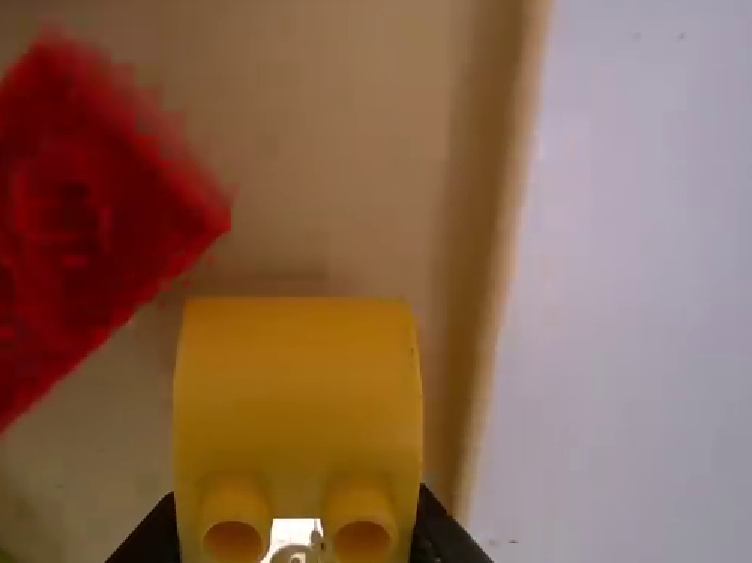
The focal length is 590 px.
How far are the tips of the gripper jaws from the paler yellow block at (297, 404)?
About 3.0 cm.
